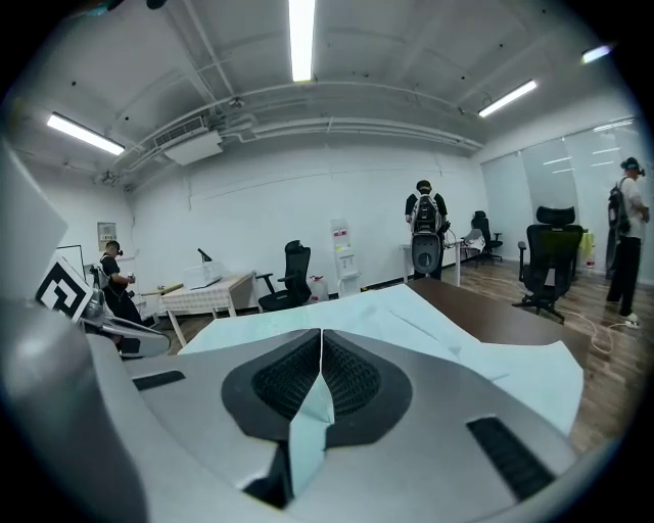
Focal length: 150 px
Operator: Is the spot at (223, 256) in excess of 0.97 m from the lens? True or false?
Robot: true
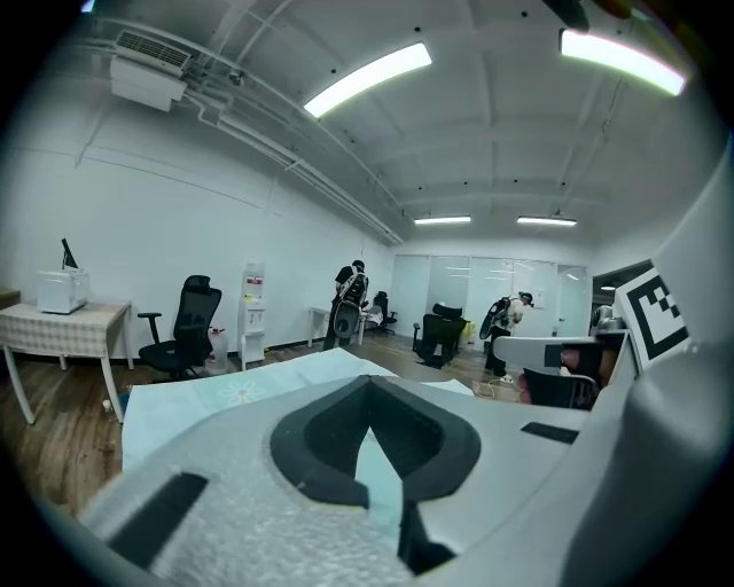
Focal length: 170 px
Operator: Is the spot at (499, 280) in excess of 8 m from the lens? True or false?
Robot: false
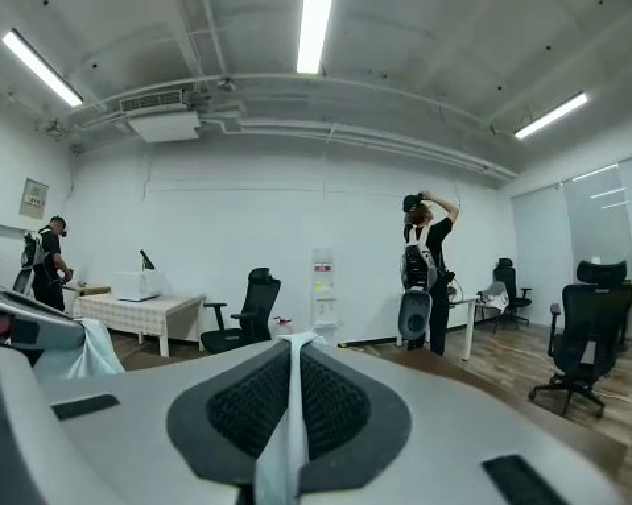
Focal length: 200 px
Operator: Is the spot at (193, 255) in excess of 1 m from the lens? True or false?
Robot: true
